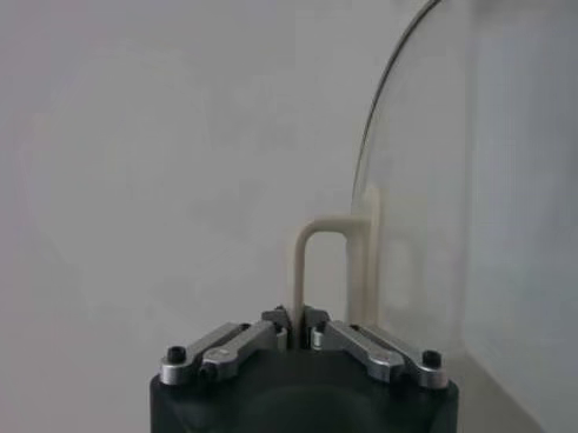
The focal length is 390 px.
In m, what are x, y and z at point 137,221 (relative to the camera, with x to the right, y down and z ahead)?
(-0.239, 0.008, 0.602)

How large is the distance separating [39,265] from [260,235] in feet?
1.202

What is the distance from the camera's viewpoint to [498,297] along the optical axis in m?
0.510

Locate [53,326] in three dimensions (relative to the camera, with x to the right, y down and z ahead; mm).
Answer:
(-392, 183, 629)

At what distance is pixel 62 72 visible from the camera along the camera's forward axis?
1.883ft

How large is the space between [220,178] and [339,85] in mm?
225

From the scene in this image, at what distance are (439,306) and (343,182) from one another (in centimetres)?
25.4

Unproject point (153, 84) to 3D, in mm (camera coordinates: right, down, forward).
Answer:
(-203, -198, 574)

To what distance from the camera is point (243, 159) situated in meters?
0.588

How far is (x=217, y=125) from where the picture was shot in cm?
58.1

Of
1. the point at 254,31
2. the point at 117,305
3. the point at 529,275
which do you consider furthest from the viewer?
the point at 117,305

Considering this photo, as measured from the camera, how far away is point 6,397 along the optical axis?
2.133 feet

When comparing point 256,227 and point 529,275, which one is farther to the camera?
point 256,227

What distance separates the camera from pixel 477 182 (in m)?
0.556

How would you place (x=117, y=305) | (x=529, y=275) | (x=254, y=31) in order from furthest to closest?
(x=117, y=305) > (x=254, y=31) > (x=529, y=275)

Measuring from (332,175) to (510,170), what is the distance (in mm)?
233

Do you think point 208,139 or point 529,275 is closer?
point 529,275

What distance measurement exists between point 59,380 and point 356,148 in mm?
625

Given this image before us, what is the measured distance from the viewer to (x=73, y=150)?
58.9 centimetres

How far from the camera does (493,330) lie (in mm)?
521

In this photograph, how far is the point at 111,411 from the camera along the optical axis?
2.126 feet

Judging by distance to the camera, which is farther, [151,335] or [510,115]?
[151,335]

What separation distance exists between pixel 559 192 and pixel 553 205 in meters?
0.015
